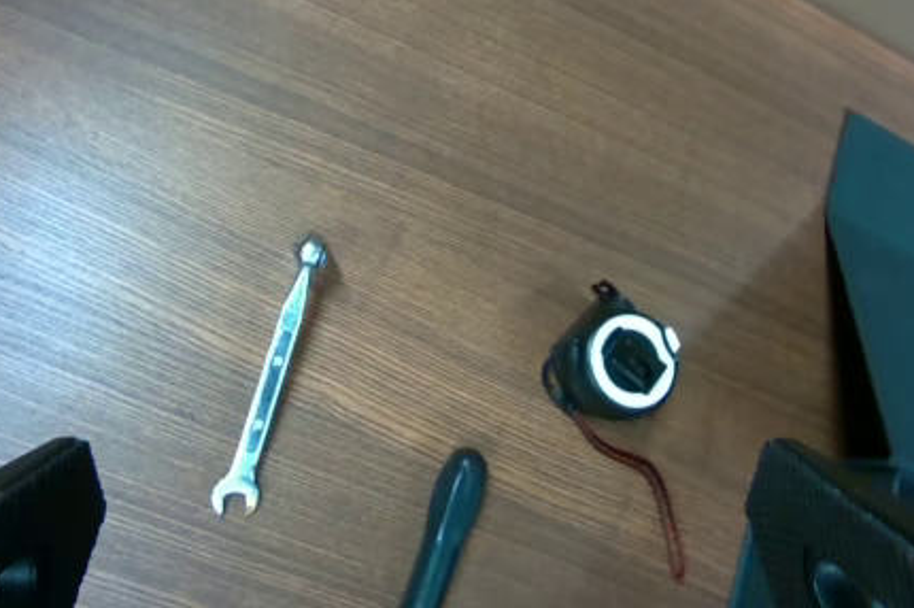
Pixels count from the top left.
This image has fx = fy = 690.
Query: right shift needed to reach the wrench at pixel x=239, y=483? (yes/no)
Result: no
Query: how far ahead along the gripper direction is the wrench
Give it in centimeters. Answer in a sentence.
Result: In the gripper's forward direction, the gap from the tips to the wrench measures 15.2 cm.
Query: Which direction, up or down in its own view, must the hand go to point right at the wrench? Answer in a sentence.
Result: In my own camera frame, to point at the wrench I have to go down.
